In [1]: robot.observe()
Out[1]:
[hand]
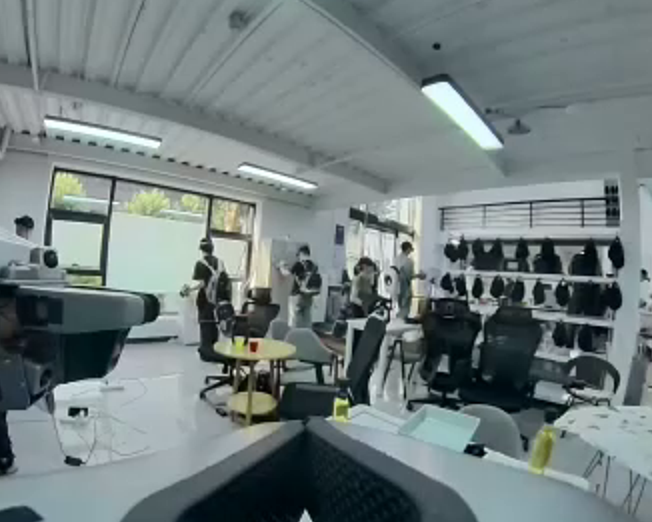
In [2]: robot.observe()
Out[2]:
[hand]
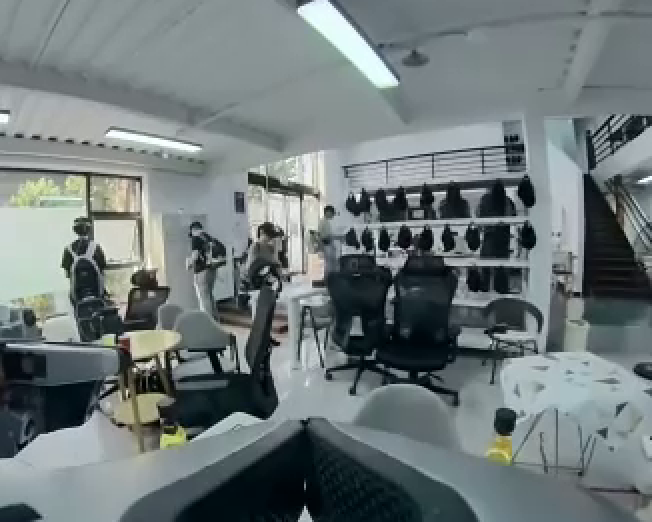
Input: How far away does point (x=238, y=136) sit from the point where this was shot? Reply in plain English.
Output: Estimated at 3.73 metres.
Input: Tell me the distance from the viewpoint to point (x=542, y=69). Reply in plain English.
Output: Close to 2.34 metres.
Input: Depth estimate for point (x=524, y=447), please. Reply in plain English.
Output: About 1.54 metres from the camera.
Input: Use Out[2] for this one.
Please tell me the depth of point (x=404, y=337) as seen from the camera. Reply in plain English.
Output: The camera is 2.46 metres from point (x=404, y=337).
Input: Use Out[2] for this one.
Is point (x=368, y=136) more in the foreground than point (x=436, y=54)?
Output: No
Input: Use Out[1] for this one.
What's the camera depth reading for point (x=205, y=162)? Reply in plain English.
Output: 4.43 metres from the camera.
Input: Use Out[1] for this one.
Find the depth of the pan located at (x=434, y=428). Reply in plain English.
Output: The pan located at (x=434, y=428) sits about 0.75 metres away.
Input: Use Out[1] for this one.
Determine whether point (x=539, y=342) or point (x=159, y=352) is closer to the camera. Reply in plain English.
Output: Point (x=539, y=342) is closer to the camera.
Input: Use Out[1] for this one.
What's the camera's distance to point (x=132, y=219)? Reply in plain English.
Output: Around 4.24 metres.
